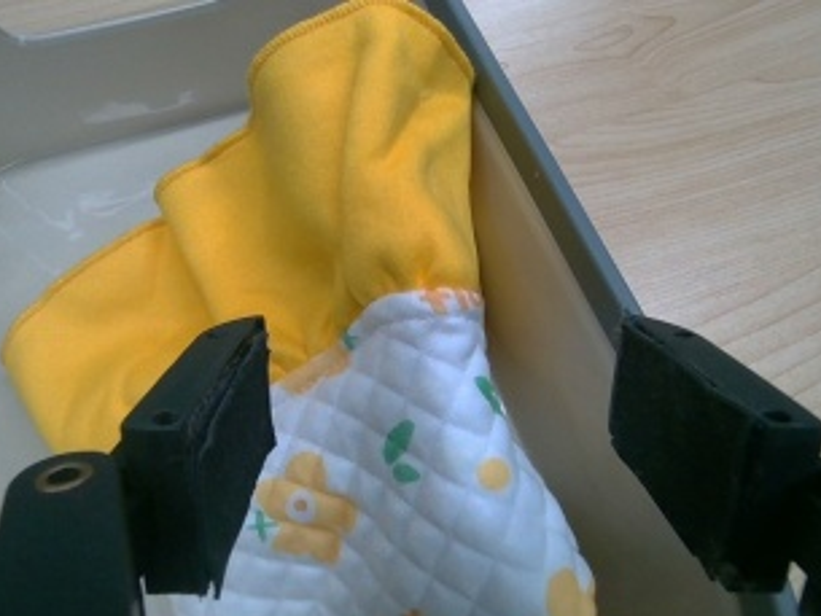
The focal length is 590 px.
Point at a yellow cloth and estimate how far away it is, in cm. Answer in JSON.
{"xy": [313, 221], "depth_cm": 14.8}
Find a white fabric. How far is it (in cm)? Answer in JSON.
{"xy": [450, 544], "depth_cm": 12.4}
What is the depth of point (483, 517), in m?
0.12
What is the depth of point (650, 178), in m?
0.26
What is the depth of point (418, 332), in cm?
13.0
